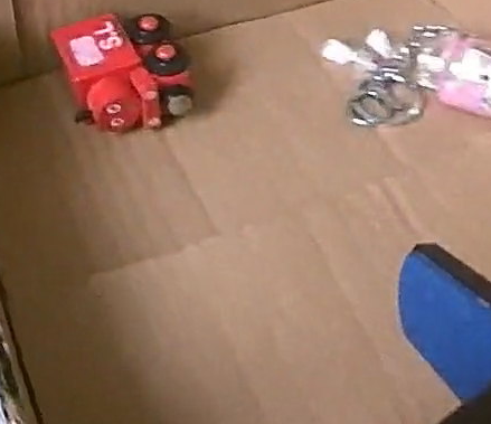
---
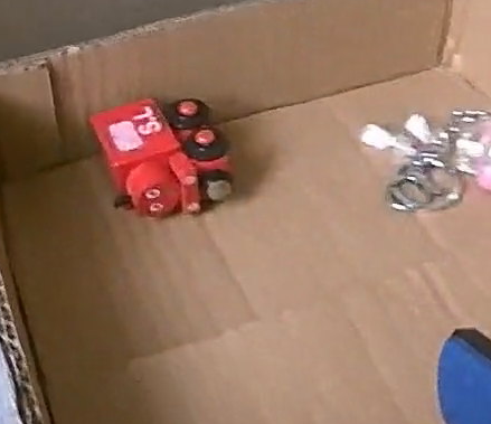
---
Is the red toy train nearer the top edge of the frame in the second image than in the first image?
no

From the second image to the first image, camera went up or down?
down

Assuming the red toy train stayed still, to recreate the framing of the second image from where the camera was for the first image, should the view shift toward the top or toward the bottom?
toward the top

